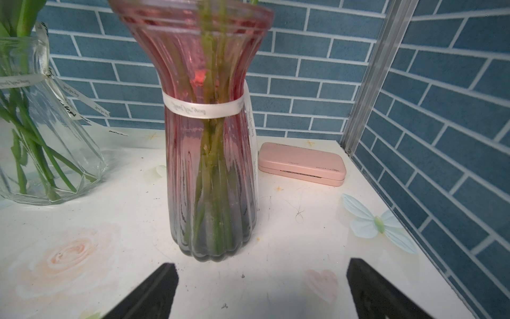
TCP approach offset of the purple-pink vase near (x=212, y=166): 2.8in
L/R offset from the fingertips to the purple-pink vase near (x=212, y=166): Left by 1.5in
